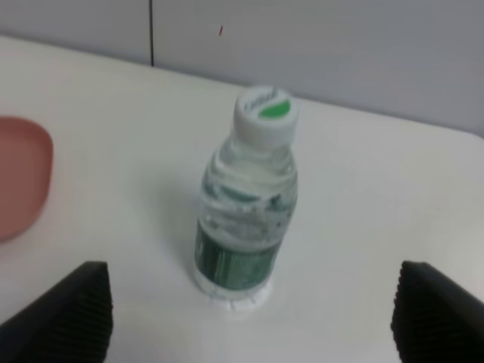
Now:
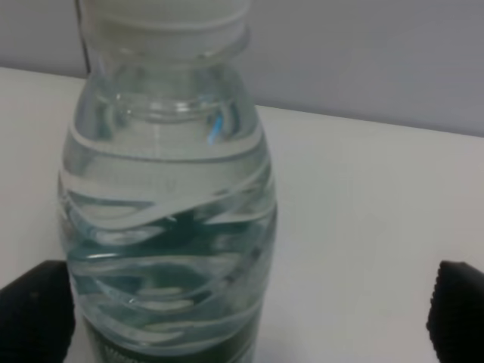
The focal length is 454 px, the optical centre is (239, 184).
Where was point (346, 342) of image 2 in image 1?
[323, 257]
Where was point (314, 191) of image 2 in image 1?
[313, 163]
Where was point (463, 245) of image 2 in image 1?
[404, 206]
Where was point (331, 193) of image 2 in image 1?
[324, 165]
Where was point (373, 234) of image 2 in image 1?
[348, 195]
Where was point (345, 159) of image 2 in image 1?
[336, 141]
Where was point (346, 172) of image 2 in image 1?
[335, 151]
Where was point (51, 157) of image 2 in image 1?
[136, 128]
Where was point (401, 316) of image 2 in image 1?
[356, 245]
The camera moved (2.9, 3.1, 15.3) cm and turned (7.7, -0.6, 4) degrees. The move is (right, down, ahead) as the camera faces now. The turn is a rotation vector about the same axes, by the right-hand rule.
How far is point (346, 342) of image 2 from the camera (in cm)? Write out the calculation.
Match in image 1: (323, 257)
Lens distortion: small
Corrected for the turn = (323, 257) rotated by (-7.7, 0.6, -4) degrees = (338, 315)
Shift in y = 315 - 342 = -27 px
Pixels from centre = 315 - 184 = 131 px
Depth = (focal length * move down - pixels from centre * move ahead) / shift = (454 * 3.1 - 131 * 15.3) / (-27) = (1407.4 - 2004.3) / (-27) = -596.9 / (-27) = 22.1 cm
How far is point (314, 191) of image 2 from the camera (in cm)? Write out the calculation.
Match in image 1: (313, 163)
Lens distortion: small
Corrected for the turn = (313, 163) rotated by (-7.7, 0.6, -4) degrees = (319, 219)
Shift in y = 219 - 191 = 28 px
Pixels from centre = 219 - 184 = 35 px
Depth = (focal length * move down - pixels from centre * move ahead) / shift = (454 * 3.1 - 35 * 15.3) / 28 = (1407.4 - 535.5) / 28 = 871.9 / 28 = 31.1 cm
